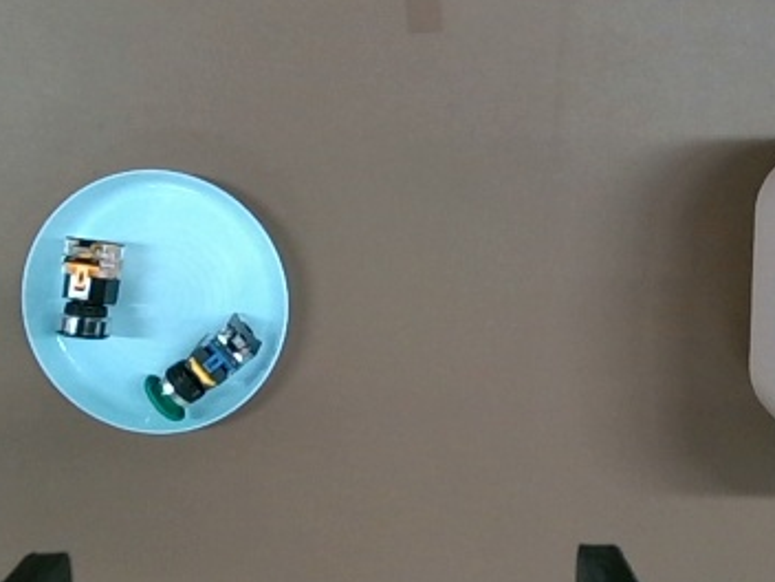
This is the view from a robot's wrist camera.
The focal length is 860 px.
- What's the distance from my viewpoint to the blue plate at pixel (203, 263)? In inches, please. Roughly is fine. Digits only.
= 24
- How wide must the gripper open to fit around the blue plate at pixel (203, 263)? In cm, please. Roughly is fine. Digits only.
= 19
